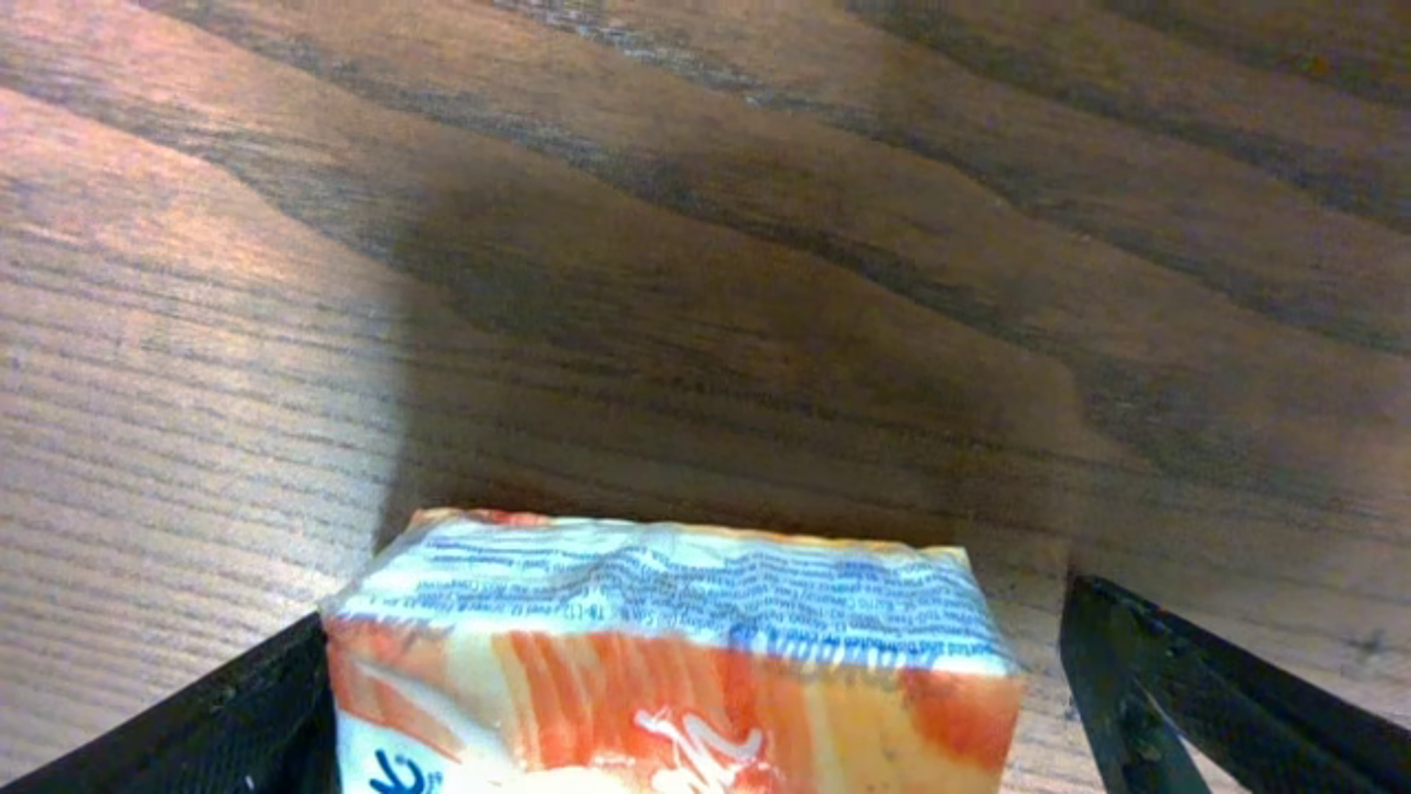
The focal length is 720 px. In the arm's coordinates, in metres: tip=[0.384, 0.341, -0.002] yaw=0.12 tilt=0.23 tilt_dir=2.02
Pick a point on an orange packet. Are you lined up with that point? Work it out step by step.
Orange packet: at (660, 585)
Spot straight below the gripper: (697, 656)
Error right in the image ≈ -0.003 m
Error up in the image ≈ 0.016 m
Image right, in the arm's axes = (cos(yaw), sin(yaw)) = (cos(0.12), sin(0.12)) = (0.993, 0.120)
Image up, in the arm's axes = (-sin(yaw), cos(yaw)) = (-0.120, 0.993)
Move = error right · image right + error up · image up = -0.003 · (0.993, 0.120) + 0.016 · (-0.120, 0.993) = (-0.005, 0.016) m
Goal = tip + move = (0.384, 0.341) + (-0.005, 0.016) = (0.379, 0.357) m
Length of the move = √((-0.005)² + 0.016²) = 0.017 m
Lined up (within 0.02 m)? 0.017 < 0.02, so yes
